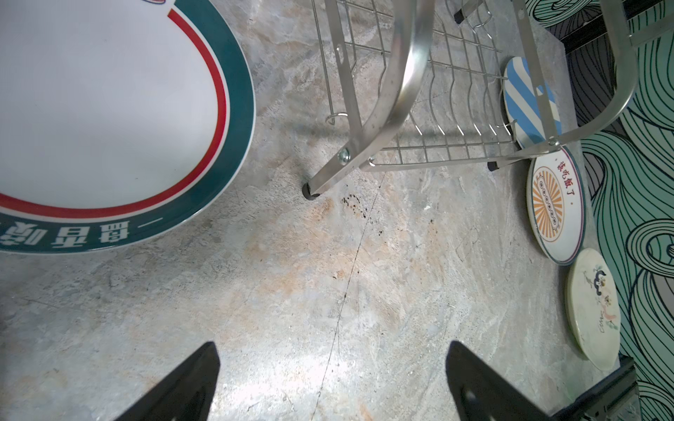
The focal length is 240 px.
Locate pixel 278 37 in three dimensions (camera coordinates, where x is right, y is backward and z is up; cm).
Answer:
(-5.2, -22.8, 16.1)

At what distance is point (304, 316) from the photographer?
7.99 inches

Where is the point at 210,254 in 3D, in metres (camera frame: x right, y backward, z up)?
(-0.092, -0.177, -0.027)

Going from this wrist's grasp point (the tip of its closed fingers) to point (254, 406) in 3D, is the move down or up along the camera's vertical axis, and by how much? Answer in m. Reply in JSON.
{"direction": "down", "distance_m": 0.082}

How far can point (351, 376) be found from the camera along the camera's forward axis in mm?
215

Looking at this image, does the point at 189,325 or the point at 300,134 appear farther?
the point at 300,134

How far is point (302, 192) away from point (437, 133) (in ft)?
0.70

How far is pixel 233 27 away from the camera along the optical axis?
21.0 centimetres

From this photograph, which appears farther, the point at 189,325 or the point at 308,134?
the point at 308,134

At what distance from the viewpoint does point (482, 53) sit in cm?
39.9

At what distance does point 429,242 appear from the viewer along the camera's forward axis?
0.28 m

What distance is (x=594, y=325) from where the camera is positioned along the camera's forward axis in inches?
17.28

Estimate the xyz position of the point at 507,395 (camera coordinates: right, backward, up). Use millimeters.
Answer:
(49, -66, -47)

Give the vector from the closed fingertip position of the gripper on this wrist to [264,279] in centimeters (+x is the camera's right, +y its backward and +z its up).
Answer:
(-5.5, -9.8, 0.2)

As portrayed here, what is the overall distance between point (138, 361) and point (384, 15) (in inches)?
16.00

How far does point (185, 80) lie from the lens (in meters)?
0.18

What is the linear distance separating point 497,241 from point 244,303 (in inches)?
13.88

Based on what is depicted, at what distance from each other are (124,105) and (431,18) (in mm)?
194

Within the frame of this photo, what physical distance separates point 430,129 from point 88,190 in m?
0.34

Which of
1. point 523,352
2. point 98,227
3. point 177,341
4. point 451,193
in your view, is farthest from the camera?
point 523,352

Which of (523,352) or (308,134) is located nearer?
(308,134)

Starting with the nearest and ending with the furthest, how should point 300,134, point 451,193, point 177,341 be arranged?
point 177,341, point 300,134, point 451,193

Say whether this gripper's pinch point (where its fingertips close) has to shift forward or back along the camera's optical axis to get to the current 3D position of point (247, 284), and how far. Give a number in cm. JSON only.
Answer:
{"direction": "forward", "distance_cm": 9.2}

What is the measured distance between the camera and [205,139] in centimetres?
17.9

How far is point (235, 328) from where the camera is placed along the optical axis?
0.18m

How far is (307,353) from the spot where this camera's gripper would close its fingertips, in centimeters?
12.3

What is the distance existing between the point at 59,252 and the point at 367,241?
216 millimetres
